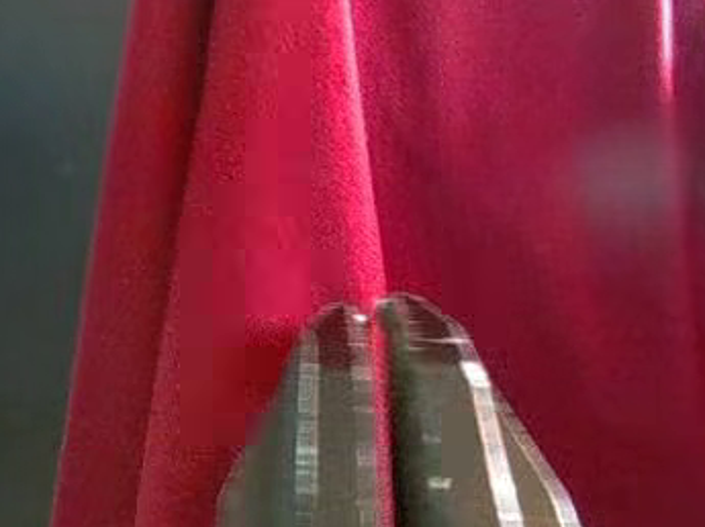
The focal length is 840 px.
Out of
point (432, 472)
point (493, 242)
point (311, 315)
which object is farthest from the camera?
point (493, 242)

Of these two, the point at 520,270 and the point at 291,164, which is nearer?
the point at 291,164

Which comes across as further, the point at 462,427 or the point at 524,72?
the point at 524,72

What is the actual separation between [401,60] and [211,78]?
3.5 cm

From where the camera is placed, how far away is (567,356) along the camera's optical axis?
0.15 metres

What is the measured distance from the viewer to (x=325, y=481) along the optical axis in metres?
0.07

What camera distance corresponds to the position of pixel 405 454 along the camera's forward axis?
76mm

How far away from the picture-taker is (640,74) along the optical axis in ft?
0.50

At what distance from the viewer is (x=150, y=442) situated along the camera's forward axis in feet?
0.34

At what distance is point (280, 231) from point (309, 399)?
0.03 meters

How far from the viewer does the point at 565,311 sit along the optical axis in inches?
5.74

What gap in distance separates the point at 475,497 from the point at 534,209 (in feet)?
0.26

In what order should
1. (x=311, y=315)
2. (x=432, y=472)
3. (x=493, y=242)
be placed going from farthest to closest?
(x=493, y=242)
(x=311, y=315)
(x=432, y=472)

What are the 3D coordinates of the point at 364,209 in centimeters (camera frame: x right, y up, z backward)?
(0.1, 0.7, -10.7)

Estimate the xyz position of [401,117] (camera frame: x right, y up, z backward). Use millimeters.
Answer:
(7, 23, -130)

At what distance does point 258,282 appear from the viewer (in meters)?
0.10

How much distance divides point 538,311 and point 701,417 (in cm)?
4.1

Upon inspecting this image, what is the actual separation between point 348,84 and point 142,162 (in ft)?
0.10

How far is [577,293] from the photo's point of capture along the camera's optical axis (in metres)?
0.15

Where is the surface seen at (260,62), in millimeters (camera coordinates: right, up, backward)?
(-12, 26, -103)

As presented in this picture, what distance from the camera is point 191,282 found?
103 millimetres

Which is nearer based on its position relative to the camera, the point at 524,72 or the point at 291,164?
the point at 291,164

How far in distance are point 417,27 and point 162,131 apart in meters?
0.05
